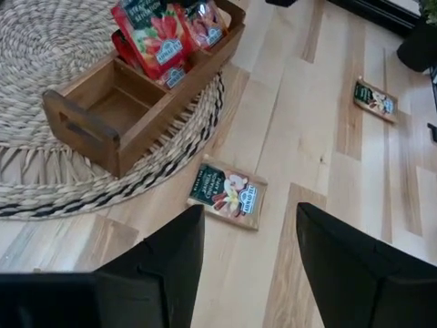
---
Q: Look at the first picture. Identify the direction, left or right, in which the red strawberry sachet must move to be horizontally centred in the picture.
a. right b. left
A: a.
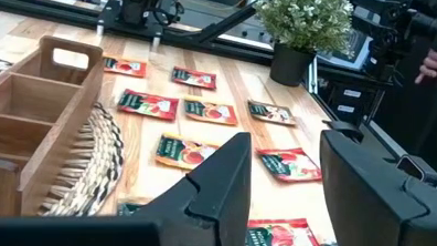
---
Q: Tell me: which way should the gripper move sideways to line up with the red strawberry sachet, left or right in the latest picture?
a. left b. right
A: a.
